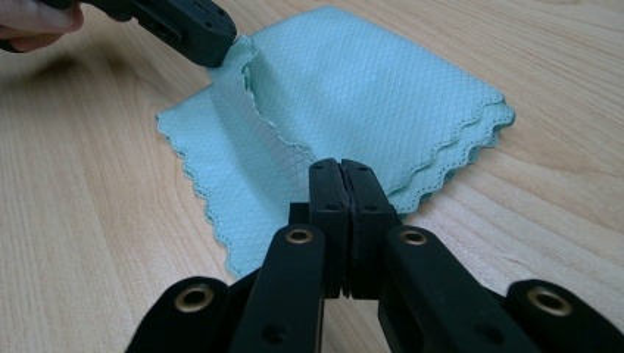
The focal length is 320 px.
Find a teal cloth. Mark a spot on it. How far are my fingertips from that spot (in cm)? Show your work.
Where the fingertips would meet: at (336, 195), depth ≈ 11.2 cm
Teal cloth: at (328, 88), depth ≈ 14.8 cm
Forward = object depth - fingertip depth = 14.8 - 11.2 = 3.6 cm
Right of the fingertips ≈ -0.1 cm
Down from the fingertips ≈ -4.7 cm
Distance = √(forward² + right² + down²) = √(3.6² + (-0.1)² + (-4.7)²) = 5.9 cm
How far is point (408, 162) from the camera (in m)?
0.115
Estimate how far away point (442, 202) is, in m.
0.120
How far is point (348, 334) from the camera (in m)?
0.105
